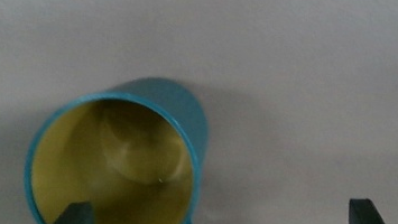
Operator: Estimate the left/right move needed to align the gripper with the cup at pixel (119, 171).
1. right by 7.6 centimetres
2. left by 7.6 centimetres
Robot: 2. left by 7.6 centimetres
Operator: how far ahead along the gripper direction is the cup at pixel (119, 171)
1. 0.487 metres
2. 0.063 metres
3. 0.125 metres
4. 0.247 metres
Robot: 3. 0.125 metres
